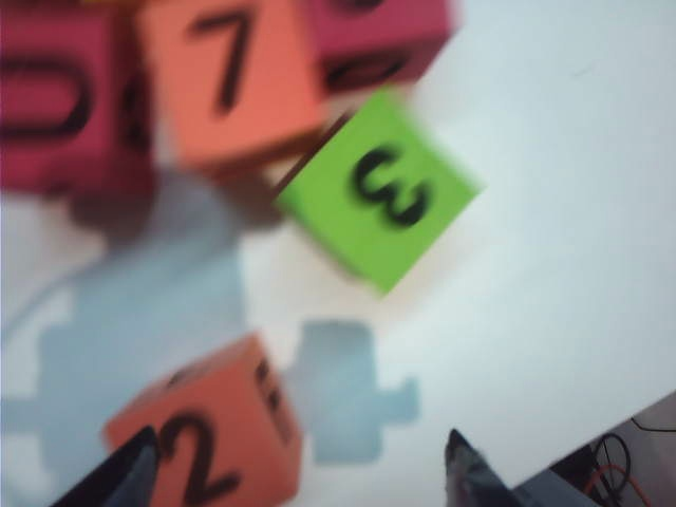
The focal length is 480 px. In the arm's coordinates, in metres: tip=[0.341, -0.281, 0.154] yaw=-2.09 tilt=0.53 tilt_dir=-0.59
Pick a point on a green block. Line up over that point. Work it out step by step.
Green block: pixel (376, 194)
Where the gripper would land: (314, 345)
Gap right in the picture: about 0.021 m
Gap up in the picture: about 0.060 m
Picture right, in the arm's axes = (cos(yaw), sin(yaw)) = (cos(-2.09), sin(-2.09)) = (-0.496, -0.868)
Picture up, in the arm's axes = (-sin(yaw), cos(yaw)) = (0.868, -0.496)
Move = gap right * picture right + gap up * picture up = 0.021 * (-0.496, -0.868) + 0.060 * (0.868, -0.496) = (0.042, -0.048) m
Target = tip + move = (0.341, -0.281) + (0.042, -0.048) = (0.383, -0.329) m
Distance to move = sqrt(0.042^2 + (-0.048)^2) = 0.064 m
Lined up before the move (within 0.02 m)? 0.064 >= 0.02, so no
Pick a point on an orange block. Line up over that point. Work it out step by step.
Orange block: pixel (238, 89)
Where the gripper would land: (314, 345)
Gap right in the picture: about -0.025 m
Gap up in the picture: about 0.093 m
Picture right, in the arm's axes = (cos(yaw), sin(yaw)) = (cos(-2.09), sin(-2.09)) = (-0.496, -0.868)
Picture up, in the arm's axes = (-sin(yaw), cos(yaw)) = (0.868, -0.496)
Move = gap right * picture right + gap up * picture up = -0.025 * (-0.496, -0.868) + 0.093 * (0.868, -0.496) = (0.093, -0.024) m
Target = tip + move = (0.341, -0.281) + (0.093, -0.024) = (0.434, -0.305) m
Distance to move = sqrt(0.093^2 + (-0.024)^2) = 0.096 m
Lined up before the move (within 0.02 m)? 0.096 >= 0.02, so no
